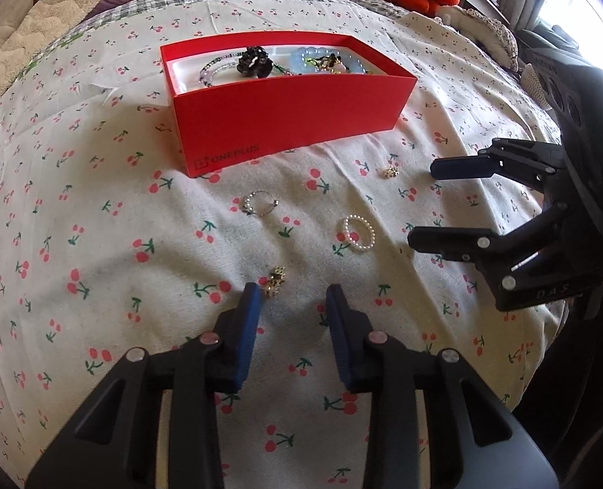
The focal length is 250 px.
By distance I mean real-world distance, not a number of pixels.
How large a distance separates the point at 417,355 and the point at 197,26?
414mm

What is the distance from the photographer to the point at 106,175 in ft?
0.383

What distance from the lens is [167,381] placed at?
6.3 centimetres

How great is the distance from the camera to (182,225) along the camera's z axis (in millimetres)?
117

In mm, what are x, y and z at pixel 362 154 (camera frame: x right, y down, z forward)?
(46, -67, 172)

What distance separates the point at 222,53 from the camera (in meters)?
0.139

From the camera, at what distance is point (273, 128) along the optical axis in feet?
0.442

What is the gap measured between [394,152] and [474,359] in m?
0.166

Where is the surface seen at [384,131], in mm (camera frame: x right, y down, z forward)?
(73, -98, 192)

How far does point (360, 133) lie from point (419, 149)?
5.7cm

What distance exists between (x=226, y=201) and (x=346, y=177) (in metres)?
0.078

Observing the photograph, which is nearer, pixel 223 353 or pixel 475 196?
pixel 223 353

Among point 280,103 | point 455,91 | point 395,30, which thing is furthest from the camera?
point 395,30

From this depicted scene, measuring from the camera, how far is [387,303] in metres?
0.125

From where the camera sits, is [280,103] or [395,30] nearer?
[280,103]

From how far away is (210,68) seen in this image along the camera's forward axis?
0.430ft

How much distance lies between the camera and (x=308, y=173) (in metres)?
0.151
